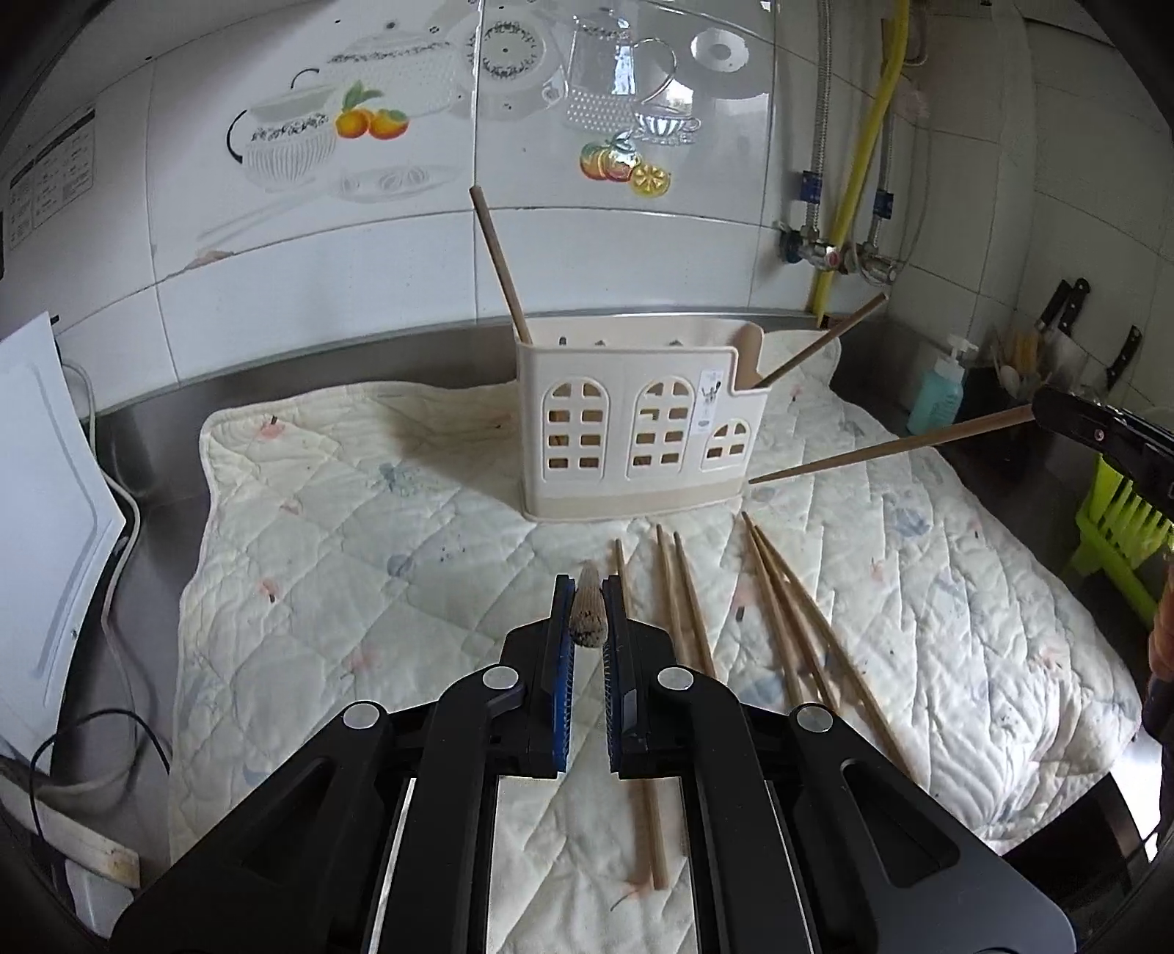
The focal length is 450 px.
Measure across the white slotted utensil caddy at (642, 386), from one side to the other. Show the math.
Physical size ≈ 15.6 cm
Opposite edges: (639, 316), (649, 514)
Apparent size = sqrt((649 - 639)^2 + (514 - 316)^2) = 198 px
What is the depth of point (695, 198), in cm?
41.3
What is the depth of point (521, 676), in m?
0.080
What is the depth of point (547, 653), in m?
0.087
